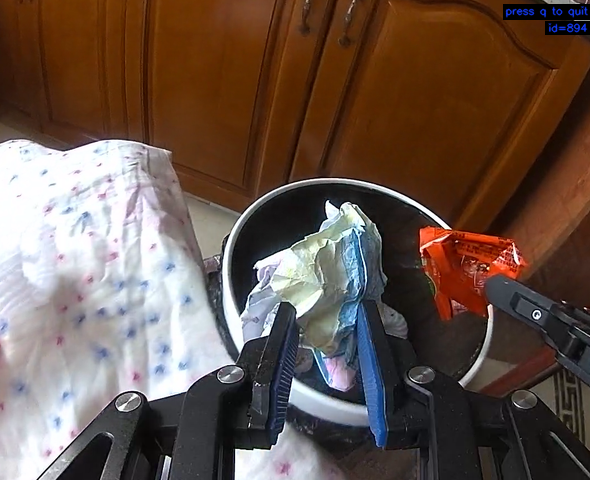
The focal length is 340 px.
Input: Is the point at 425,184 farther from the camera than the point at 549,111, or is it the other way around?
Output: The point at 425,184.
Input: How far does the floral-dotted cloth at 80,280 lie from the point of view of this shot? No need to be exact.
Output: 19 cm.
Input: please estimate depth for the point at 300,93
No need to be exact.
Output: 57 cm.
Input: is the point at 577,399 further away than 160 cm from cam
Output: No.
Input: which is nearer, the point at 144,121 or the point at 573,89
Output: The point at 573,89.
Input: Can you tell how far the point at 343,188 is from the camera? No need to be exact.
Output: 28 cm.
